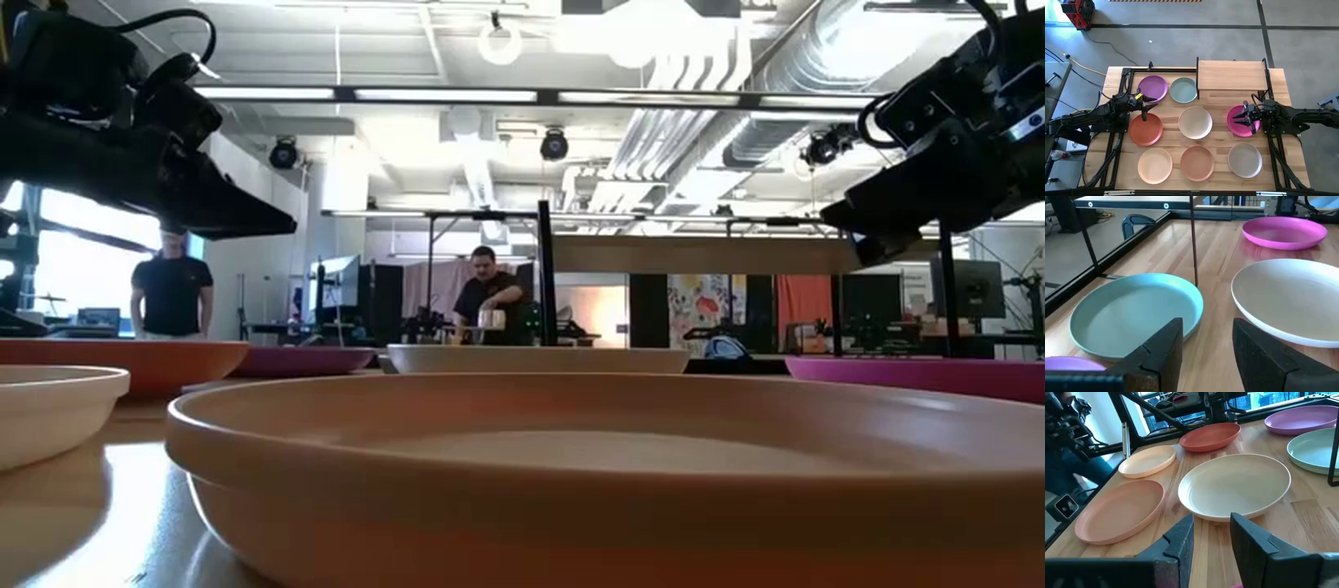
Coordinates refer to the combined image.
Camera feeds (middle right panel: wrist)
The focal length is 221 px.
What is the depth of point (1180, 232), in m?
0.64
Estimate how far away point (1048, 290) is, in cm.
194.7
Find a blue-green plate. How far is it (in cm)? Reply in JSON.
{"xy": [1135, 312], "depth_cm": 33.4}
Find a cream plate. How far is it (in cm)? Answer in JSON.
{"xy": [1312, 298], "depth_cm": 34.0}
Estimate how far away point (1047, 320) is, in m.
0.33
